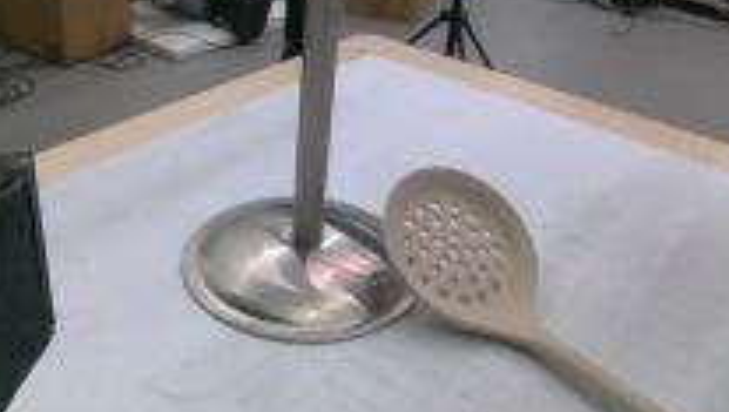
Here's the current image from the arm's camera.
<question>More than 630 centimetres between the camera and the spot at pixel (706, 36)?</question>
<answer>no</answer>
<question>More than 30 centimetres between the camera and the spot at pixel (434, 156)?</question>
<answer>yes</answer>
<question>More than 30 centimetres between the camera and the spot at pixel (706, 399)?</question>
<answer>yes</answer>
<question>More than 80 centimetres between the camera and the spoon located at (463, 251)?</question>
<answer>no</answer>
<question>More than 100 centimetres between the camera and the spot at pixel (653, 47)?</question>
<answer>yes</answer>
